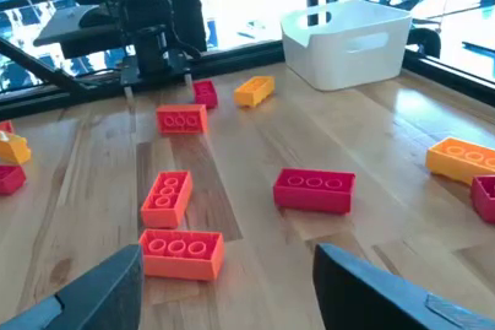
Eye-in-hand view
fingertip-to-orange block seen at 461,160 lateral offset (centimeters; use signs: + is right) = 21.3
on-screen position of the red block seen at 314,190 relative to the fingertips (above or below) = above
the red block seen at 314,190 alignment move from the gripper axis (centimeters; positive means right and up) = 8.8, -5.9
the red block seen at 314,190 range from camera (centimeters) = 33.1
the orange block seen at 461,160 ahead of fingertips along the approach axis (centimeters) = 22.6
